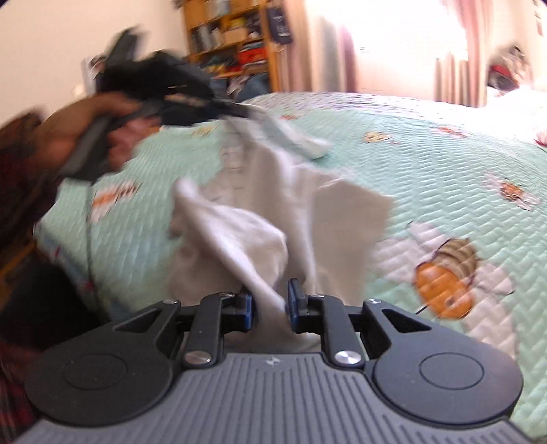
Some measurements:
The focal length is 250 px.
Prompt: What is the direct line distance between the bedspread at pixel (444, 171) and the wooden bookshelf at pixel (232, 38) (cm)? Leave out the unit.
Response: 250.7

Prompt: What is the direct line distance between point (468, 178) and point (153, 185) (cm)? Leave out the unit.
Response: 61.7

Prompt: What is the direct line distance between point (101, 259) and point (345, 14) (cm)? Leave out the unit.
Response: 267.7

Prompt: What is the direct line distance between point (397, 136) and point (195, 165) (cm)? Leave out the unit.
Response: 51.2

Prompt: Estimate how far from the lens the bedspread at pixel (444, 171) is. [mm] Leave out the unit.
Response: 400

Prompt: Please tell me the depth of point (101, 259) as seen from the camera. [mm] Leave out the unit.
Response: 291

